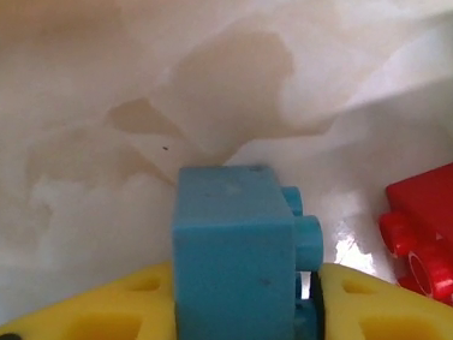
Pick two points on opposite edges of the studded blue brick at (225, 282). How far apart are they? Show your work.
Actual span: about 1.8 cm
Opposite edges: (174, 282), (294, 282)
Span in pixels = 294 - 174 = 120 px
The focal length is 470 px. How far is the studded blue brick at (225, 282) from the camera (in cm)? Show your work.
Depth = focal length * actual span / span in pixels = 470 * 1.8 / 120 = 7.0 cm
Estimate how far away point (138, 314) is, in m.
0.070
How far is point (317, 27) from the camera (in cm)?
10.0
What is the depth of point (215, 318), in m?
0.072
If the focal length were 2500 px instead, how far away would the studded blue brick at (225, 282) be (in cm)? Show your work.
Depth = focal length * actual span / span in pixels = 2500 * 1.8 / 120 = 37.5 cm
